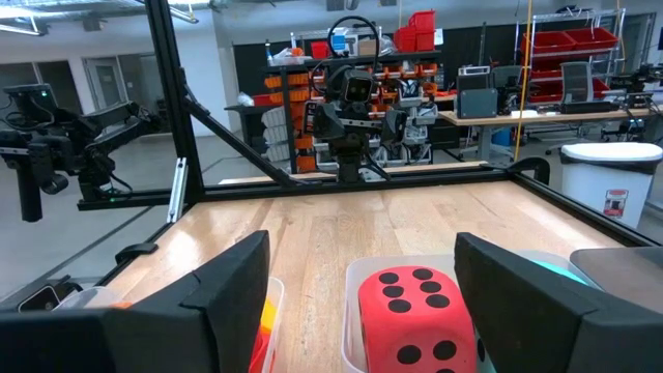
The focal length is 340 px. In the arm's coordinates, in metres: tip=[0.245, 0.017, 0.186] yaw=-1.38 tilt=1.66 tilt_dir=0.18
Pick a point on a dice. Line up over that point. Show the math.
Dice: pixel (418, 330)
Where the gripper would land: below the picture
Gap right in the picture ≈ 0.039 m
Gap up in the picture ≈ 0.093 m
Picture right, in the arm's axes = (cos(yaw), sin(yaw)) = (cos(-1.38), sin(-1.38)) = (0.190, -0.982)
Picture up, in the arm's axes = (-sin(yaw), cos(yaw)) = (0.982, 0.190)
Move = gap right × picture right + gap up × picture up = 0.039 × (0.190, -0.982) + 0.093 × (0.982, 0.190) = (0.099, -0.021) m
Goal = tip + move = (0.245, 0.017) + (0.099, -0.021) = (0.344, -0.004) m
Length of the move = √(0.099² + (-0.021)²) = 0.101 m
Lined up before the move (within 0.02 m)? 0.101 ≥ 0.02, so no
